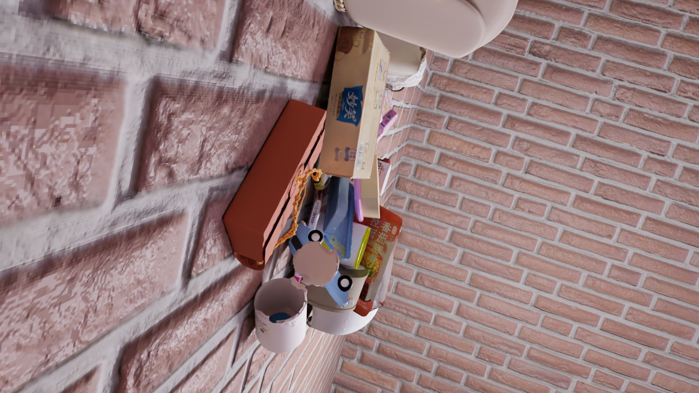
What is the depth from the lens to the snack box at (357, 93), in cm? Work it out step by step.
Edge pixels: (366, 28), (344, 177)
Physical size parallel to the image plane ≈ 22.8 cm
Apparent size = sqrt((366 - 344)^2 + (177 - 28)^2) = 151 px
Focal length ≈ 500 px
Depth = focal length * physical size / apparent size = 500 * 22.8 / 151 = 75.5 cm
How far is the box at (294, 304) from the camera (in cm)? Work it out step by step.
Edge pixels: (316, 241), (264, 348)
Physical size parallel to the image plane ≈ 17.6 cm
Apparent size = sqrt((316 - 264)^2 + (348 - 241)^2) = 119 px
Depth = focal length * physical size / apparent size = 500 * 17.6 / 119 = 73.9 cm
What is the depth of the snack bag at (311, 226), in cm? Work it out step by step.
Edge pixels: (320, 189), (298, 280)
Physical size parallel to the image plane ≈ 16.3 cm
Apparent size = sqrt((320 - 298)^2 + (280 - 189)^2) = 94 px
Depth = focal length * physical size / apparent size = 500 * 16.3 / 94 = 86.7 cm
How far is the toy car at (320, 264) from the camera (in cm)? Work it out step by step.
Edge pixels: (295, 231), (349, 303)
Physical size parallel to the image plane ≈ 14.0 cm
Apparent size = sqrt((349 - 295)^2 + (303 - 231)^2) = 90 px
Depth = focal length * physical size / apparent size = 500 * 14.0 / 90 = 77.8 cm
